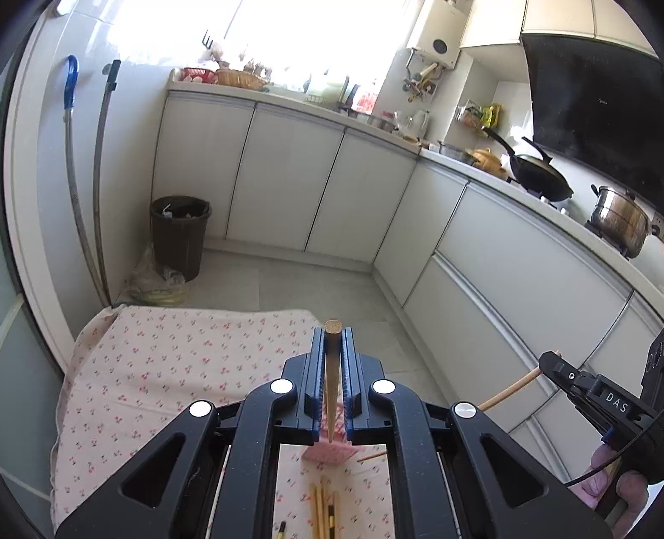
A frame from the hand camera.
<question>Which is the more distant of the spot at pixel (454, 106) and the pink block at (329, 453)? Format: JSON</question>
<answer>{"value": "spot at pixel (454, 106)"}</answer>
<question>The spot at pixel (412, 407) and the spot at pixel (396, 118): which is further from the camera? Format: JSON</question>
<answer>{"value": "spot at pixel (396, 118)"}</answer>
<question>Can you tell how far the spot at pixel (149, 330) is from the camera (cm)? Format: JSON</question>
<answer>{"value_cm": 43.6}</answer>
